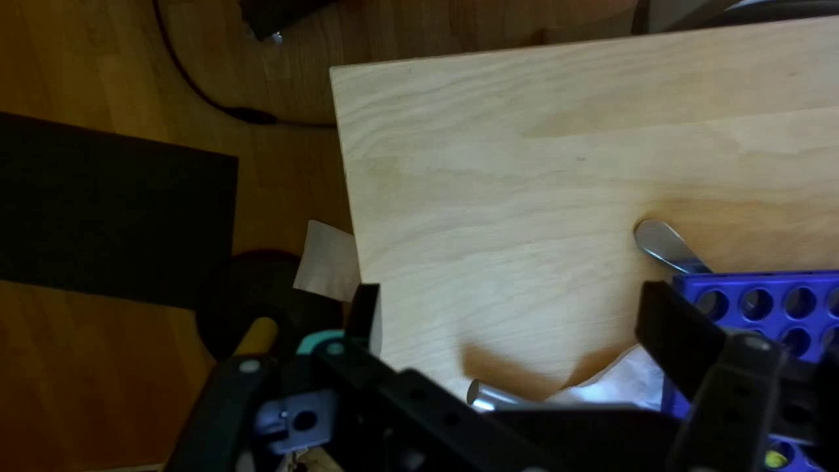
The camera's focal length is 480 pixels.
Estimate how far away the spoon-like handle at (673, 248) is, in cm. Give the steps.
Real size ≈ 2.5 cm
Edge pixels: (664, 264), (681, 236)
Size in pixels = √((681 - 664)² + (264 - 236)²) = 33 px
Depth = focal length · real size / size in pixels = 480 · 2.5 / 33 = 36.4 cm
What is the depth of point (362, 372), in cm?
10.4
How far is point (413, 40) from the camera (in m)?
1.008
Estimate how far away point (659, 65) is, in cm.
34.0
